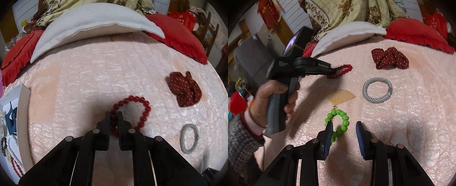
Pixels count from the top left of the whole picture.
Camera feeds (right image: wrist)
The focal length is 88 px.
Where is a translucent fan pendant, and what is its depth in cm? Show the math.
Location: (342, 97)
Edges: (329, 100), (351, 92)
Apparent size = sqrt((351 - 329)^2 + (100 - 92)^2) = 23 px
Real size ≈ 4.8 cm
Distance from the camera = focal length * real size / apparent size = 88 * 4.8 / 23 = 18.4 cm
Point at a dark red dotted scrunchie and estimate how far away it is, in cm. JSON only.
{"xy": [389, 58], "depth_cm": 16.0}
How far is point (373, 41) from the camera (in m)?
0.312
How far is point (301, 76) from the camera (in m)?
0.133
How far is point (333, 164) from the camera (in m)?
0.102
